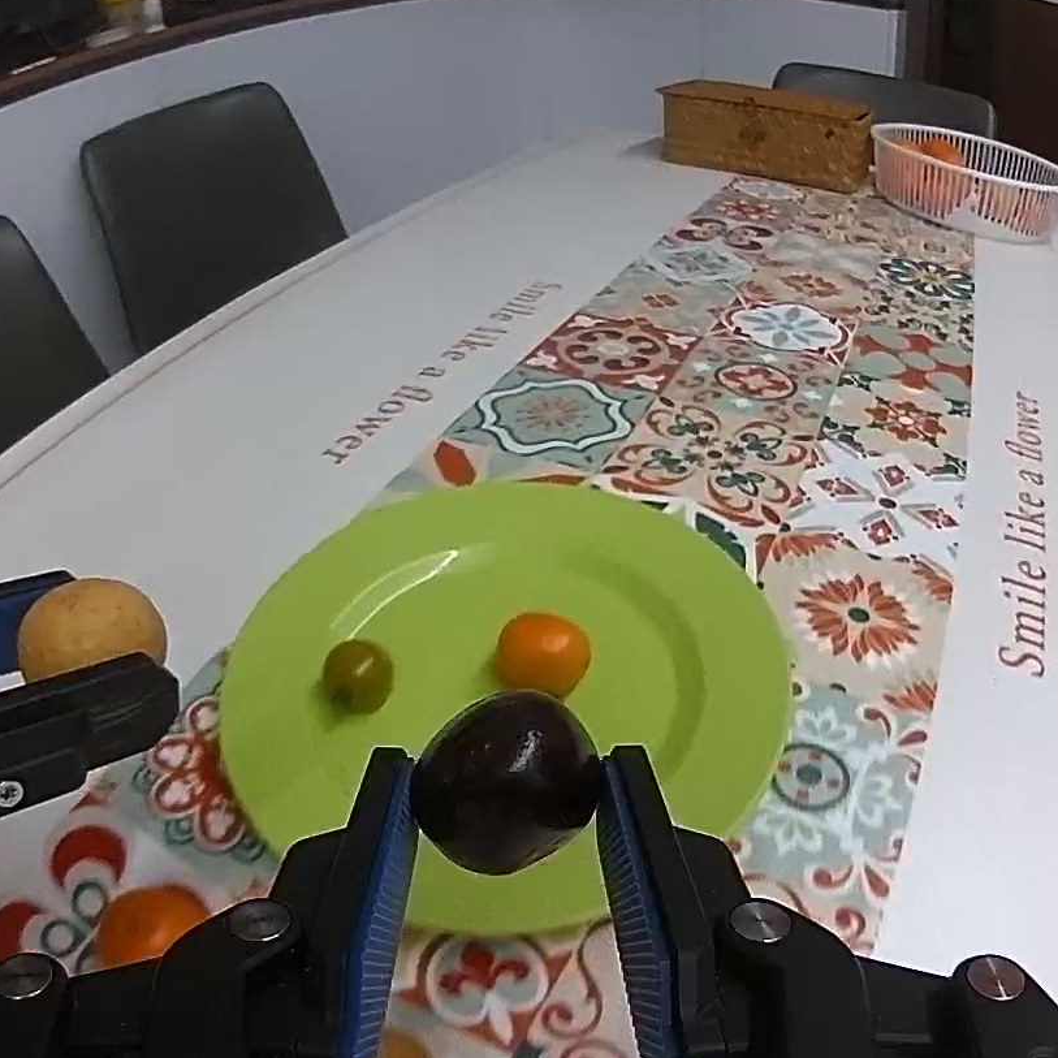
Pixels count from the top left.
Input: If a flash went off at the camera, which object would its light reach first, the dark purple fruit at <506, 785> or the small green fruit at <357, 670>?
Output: the dark purple fruit
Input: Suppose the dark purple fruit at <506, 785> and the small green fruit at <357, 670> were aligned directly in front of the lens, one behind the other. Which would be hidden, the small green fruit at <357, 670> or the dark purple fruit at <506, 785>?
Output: the small green fruit
